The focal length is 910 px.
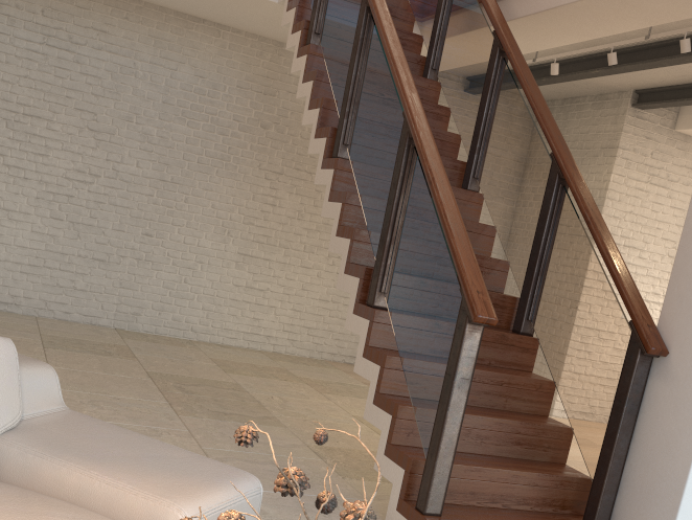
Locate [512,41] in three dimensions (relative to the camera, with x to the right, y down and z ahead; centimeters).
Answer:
(102, -130, 588)

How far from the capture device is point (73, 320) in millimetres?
8505

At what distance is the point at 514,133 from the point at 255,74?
3.89 meters

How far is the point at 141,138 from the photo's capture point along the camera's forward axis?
8.60 metres

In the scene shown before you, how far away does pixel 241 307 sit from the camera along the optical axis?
9.03 meters

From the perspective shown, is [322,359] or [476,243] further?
[322,359]

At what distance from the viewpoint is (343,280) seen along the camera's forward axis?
16.8ft

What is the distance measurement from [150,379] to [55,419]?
12.2 ft

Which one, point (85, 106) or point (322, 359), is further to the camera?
point (322, 359)

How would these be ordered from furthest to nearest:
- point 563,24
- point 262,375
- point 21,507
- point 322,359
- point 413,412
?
point 322,359
point 262,375
point 563,24
point 413,412
point 21,507

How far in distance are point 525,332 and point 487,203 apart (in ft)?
3.36

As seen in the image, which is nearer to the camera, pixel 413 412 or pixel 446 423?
pixel 446 423

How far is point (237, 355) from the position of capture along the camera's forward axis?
8497 millimetres

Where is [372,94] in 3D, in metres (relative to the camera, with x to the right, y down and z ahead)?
(0.15, -0.90, 5.35)

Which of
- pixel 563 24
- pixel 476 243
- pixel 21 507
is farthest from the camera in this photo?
pixel 563 24

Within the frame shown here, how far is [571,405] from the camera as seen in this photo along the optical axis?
14.8 feet

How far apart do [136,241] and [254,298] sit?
1.24m

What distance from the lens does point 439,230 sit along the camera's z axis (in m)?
4.23

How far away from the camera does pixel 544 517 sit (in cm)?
411

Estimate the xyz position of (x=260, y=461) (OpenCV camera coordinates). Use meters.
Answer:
(-0.46, 1.06, 4.76)

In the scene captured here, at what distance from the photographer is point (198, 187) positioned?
346 inches

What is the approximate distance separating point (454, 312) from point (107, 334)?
498cm

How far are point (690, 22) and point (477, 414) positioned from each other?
3.38m
